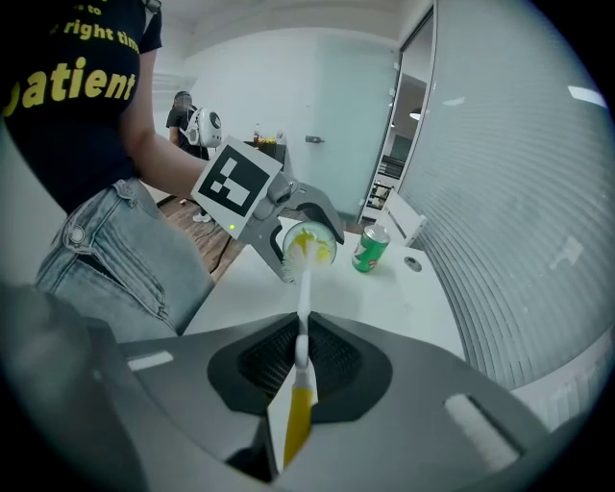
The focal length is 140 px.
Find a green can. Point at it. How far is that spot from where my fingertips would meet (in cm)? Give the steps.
Where the fingertips would meet: at (296, 309), depth ≈ 10.7 cm
Green can: at (375, 239), depth ≈ 29.7 cm
Forward = object depth − fingertip depth = 29.7 − 10.7 = 19.0 cm
Right of the fingertips ≈ 15.9 cm
Down from the fingertips ≈ -5.7 cm
Total distance = √(forward² + right² + down²) = √(19.0² + 15.9² + (-5.7)²) = 25.4 cm
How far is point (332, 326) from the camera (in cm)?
8.1
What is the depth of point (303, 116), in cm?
145.1
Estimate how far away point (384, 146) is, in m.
1.469
